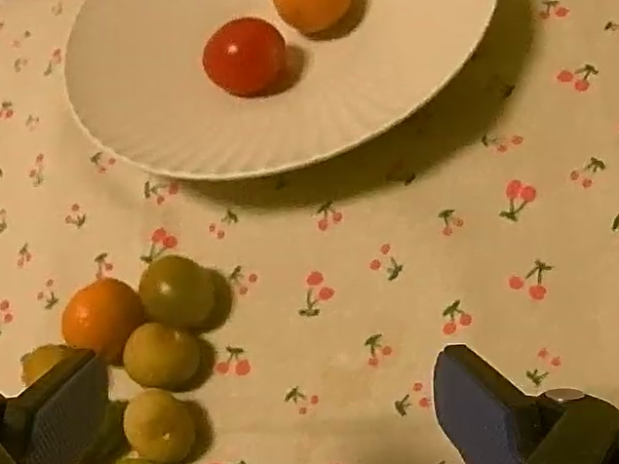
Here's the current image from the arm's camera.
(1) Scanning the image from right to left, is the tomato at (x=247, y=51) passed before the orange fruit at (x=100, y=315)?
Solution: Yes
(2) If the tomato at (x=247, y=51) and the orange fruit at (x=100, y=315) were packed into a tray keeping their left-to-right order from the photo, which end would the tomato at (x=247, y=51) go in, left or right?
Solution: Right
